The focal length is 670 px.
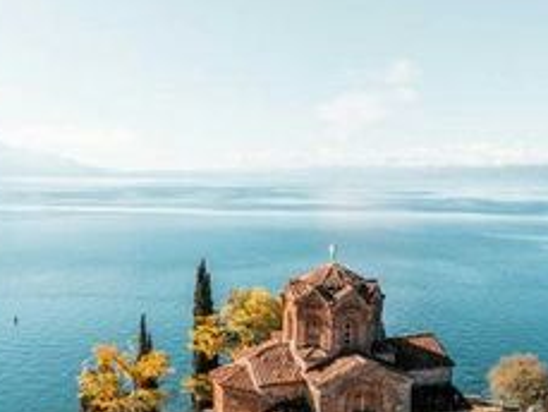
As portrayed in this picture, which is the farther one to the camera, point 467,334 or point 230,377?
point 467,334

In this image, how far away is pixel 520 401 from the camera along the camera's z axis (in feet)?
170

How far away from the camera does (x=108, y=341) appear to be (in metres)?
75.0

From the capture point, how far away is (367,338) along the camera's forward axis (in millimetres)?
32266

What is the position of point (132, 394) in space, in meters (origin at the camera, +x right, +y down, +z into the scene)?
(-8.36, 11.47, 39.49)

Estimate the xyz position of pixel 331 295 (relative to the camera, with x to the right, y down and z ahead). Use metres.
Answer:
(2.82, 4.56, 32.04)

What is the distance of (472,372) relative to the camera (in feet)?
210

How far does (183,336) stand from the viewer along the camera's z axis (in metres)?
76.4

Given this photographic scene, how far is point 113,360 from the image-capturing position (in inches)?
1577

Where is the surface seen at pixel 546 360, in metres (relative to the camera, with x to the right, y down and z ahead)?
(28.27, 16.38, 67.16)

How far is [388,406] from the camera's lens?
30.5 meters

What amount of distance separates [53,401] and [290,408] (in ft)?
115

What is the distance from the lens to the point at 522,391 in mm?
52190

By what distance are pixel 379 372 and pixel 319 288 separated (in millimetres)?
4954

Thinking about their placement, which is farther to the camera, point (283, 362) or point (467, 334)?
point (467, 334)

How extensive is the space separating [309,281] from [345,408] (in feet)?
21.0

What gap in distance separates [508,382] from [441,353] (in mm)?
24319

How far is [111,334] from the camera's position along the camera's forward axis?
7806cm

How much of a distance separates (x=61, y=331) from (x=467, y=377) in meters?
46.7

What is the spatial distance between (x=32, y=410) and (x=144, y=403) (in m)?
22.3
